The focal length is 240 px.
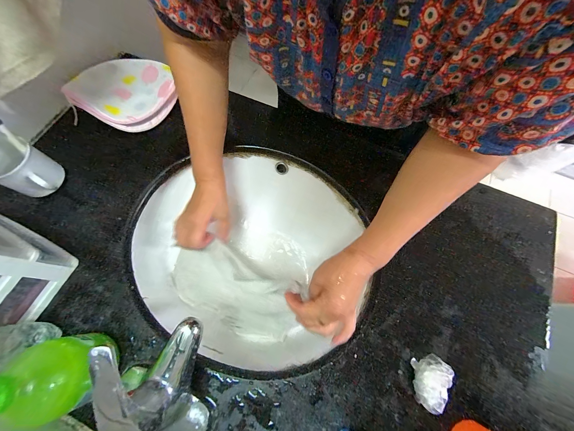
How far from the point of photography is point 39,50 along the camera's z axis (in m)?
0.325

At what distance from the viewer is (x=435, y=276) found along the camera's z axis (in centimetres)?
39.3

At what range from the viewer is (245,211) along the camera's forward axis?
0.546 meters

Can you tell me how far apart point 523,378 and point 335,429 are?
270 millimetres

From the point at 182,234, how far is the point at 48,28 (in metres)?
0.328

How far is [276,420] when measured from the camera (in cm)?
31.9

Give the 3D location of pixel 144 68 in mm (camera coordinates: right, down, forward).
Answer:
(-308, -319, 522)

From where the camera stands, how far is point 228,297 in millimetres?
460

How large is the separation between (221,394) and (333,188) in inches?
14.62

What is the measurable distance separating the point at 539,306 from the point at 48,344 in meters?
0.676

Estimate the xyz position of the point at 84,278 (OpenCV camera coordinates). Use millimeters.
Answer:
(-322, 101, 385)

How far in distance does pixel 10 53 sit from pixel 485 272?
29.79 inches

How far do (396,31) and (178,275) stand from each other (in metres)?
0.500

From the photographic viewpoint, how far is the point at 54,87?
47.2cm

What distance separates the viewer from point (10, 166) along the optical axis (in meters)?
0.418

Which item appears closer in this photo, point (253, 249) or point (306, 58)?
point (306, 58)

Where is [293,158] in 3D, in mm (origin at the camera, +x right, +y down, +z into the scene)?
(13, -115, 487)

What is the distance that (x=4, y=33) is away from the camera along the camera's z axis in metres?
0.297

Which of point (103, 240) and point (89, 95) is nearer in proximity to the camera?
point (103, 240)

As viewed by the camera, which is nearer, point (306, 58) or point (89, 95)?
point (306, 58)

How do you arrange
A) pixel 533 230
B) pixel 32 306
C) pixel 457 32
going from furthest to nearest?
pixel 533 230, pixel 32 306, pixel 457 32

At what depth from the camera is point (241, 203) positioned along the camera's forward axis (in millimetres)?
545

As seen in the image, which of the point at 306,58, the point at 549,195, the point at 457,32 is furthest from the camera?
the point at 549,195
